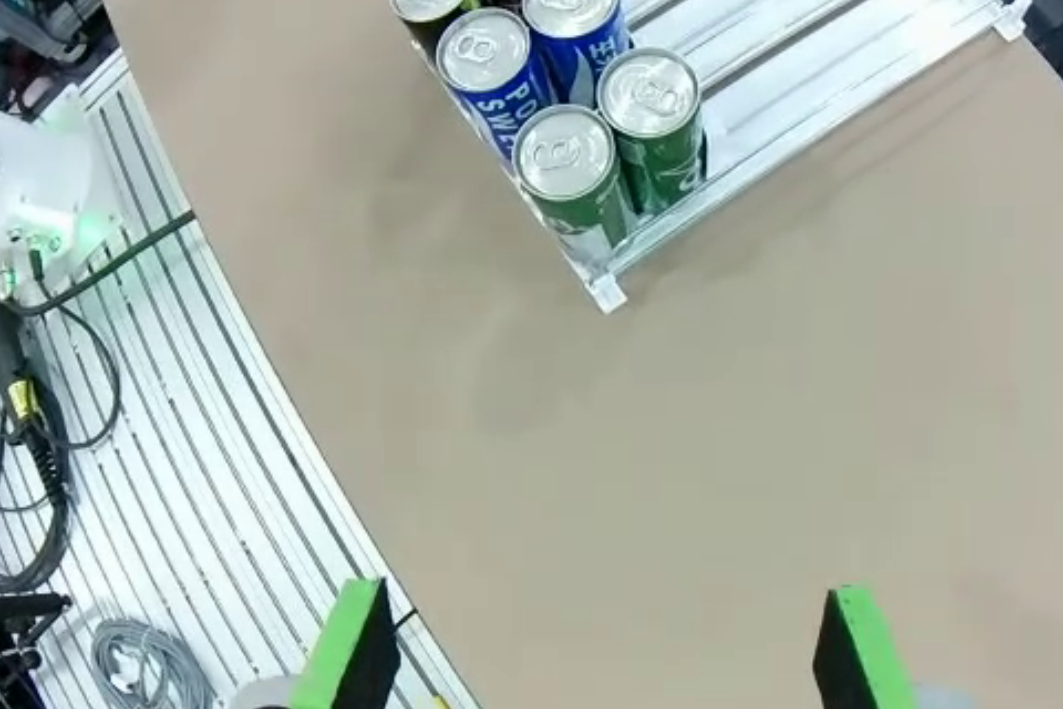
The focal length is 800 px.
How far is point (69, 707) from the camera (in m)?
0.698
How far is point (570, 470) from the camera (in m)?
0.510
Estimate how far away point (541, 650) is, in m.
0.501
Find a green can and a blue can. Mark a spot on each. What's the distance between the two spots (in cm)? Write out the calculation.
Green can: pixel (649, 94), depth ≈ 38.3 cm
Blue can: pixel (572, 5), depth ≈ 39.3 cm
Difference across the image ≈ 6.8 cm
Depth difference = 39.3 - 38.3 = 1.0 cm
Distance = √(difference across the image² + depth difference²) = √(6.8² + 1.0²) = 6.9 cm
